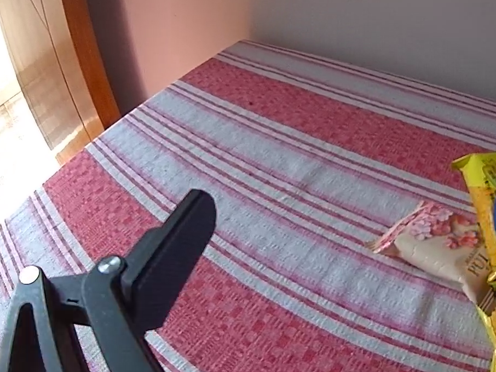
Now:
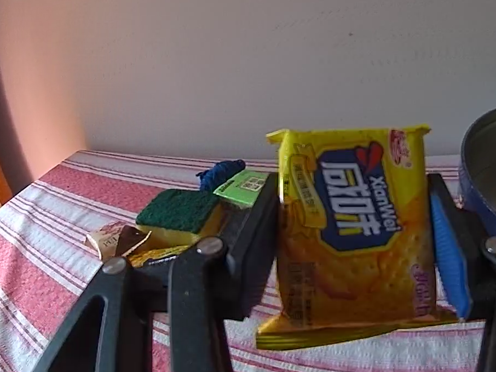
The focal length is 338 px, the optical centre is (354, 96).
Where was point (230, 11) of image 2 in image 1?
out of view
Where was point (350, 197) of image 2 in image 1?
moved
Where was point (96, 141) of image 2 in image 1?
[271, 31]
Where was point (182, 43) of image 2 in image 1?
out of view
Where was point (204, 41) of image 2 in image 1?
out of view
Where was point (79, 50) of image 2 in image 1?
out of view
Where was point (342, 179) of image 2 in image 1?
moved
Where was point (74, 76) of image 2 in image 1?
out of view
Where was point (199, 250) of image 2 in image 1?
on the gripper
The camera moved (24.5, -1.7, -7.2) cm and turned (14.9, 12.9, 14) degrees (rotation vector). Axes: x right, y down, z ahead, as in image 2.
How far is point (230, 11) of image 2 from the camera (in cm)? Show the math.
Match in image 1: out of view, so can't triangulate
Depth ≈ 34.7 cm
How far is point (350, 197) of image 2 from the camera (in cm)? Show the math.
Match in image 1: it moved, so can't triangulate
Depth ≈ 10.0 cm
